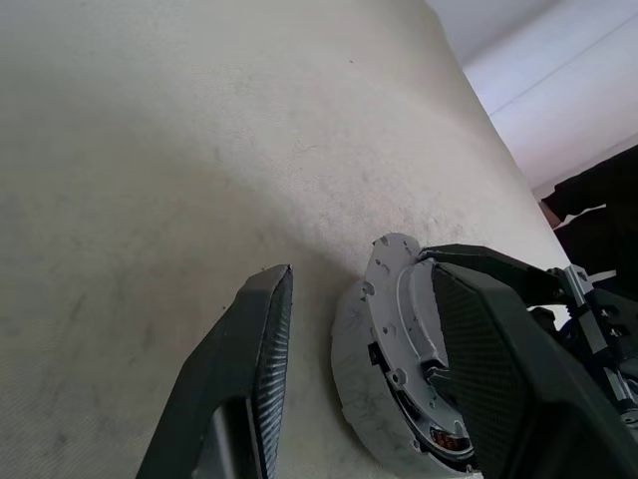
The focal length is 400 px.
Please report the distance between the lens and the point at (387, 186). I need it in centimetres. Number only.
25.0
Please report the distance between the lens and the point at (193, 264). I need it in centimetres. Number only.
12.7
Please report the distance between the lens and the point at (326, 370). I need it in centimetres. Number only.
14.4
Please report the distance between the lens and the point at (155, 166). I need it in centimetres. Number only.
13.3
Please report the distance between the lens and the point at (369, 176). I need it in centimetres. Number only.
23.9
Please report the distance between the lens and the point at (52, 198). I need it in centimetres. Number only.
10.5
